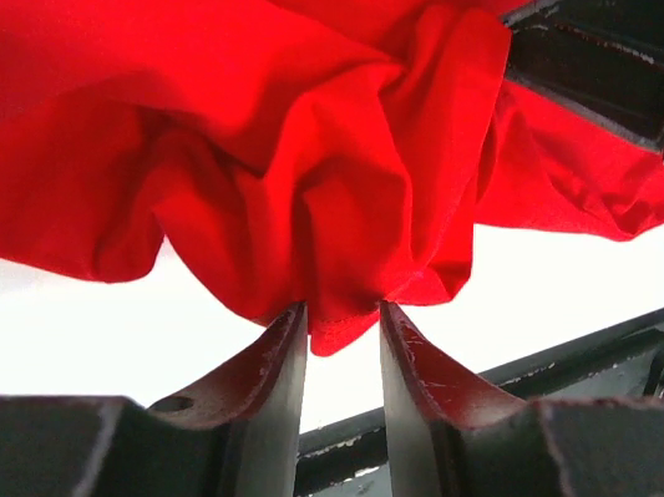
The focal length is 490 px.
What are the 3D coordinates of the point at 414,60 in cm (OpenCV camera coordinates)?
(2.8, -6.4, 16.3)

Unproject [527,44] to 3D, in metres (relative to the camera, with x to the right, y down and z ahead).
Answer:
(0.072, -0.076, 0.176)

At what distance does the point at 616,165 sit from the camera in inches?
10.51

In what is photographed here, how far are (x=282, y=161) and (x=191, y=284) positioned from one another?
0.07 metres

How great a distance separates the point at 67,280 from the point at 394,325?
10.6 cm

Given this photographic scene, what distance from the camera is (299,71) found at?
5.37 inches

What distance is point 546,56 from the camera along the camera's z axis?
174 millimetres

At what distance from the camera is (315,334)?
14.6 cm

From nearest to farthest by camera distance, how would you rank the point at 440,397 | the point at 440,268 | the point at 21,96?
the point at 440,397
the point at 21,96
the point at 440,268

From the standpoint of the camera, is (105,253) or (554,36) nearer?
(105,253)

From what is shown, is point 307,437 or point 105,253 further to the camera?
point 307,437

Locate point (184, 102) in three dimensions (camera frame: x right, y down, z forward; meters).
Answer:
(-0.035, -0.035, 0.116)

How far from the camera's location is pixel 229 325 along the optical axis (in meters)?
0.19

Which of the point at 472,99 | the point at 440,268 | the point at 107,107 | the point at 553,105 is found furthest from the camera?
the point at 553,105

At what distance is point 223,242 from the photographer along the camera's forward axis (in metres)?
0.13

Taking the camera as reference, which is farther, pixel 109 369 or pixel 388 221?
pixel 109 369

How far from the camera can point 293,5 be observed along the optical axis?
0.15 meters

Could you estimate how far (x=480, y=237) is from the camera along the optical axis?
0.25m

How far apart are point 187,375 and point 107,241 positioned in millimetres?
72

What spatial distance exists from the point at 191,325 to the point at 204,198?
68 mm

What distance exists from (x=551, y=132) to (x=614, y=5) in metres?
0.09

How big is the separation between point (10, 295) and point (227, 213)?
0.244 ft

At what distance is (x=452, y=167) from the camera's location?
0.490ft
